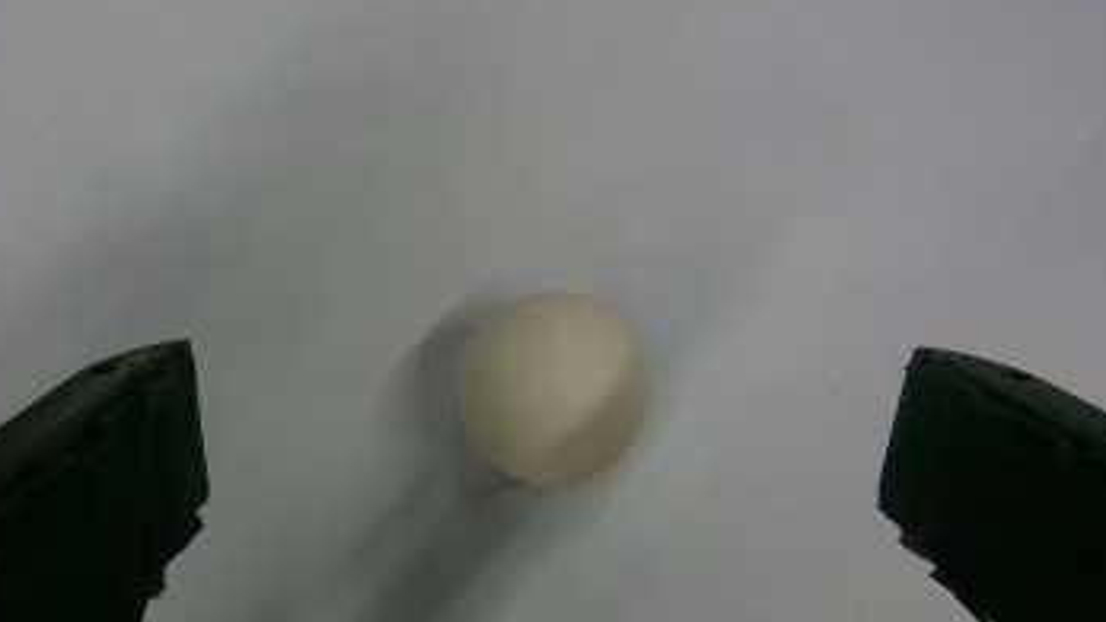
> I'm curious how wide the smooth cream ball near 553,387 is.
3.8 centimetres
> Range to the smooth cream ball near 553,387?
12.8 centimetres
